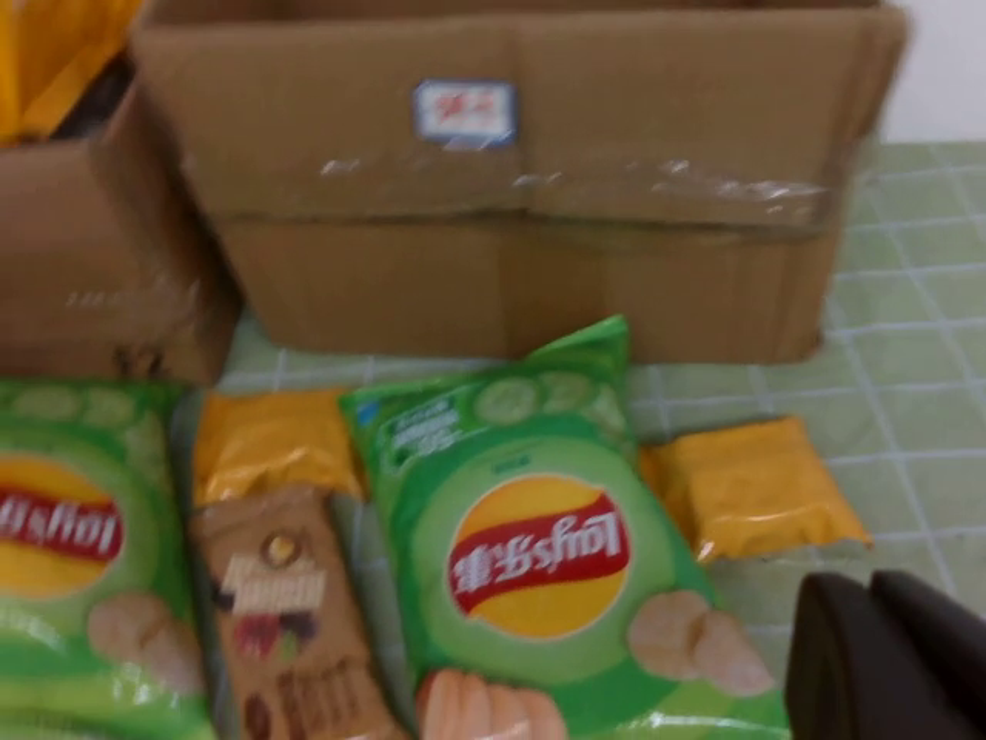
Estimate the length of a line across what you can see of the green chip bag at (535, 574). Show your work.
Real size ≈ 10.5 cm
Edge pixels: (402, 612), (678, 534)
Size in the image = √((678 − 402)² + (612 − 534)²) = 287 px
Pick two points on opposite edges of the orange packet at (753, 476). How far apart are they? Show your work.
Real size ≈ 5.6 cm
Edge pixels: (748, 425), (761, 555)
Size in the image = √((761 − 748)² + (555 − 425)²) = 131 px
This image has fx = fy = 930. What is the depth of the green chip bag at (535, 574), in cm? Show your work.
Distance = focal length × real size / size in the image = 930 × 10.5 / 287 = 34.0 cm
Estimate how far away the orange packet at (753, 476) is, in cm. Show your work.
Distance = focal length × real size / size in the image = 930 × 5.6 / 131 = 39.8 cm
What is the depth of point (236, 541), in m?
0.395
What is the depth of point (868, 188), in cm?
54.9
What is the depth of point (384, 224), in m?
0.411
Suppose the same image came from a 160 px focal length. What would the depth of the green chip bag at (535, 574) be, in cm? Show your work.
Distance = focal length × real size / size in the image = 160 × 10.5 / 287 = 5.9 cm
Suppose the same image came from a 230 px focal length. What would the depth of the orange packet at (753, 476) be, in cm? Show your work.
Distance = focal length × real size / size in the image = 230 × 5.6 / 131 = 9.8 cm
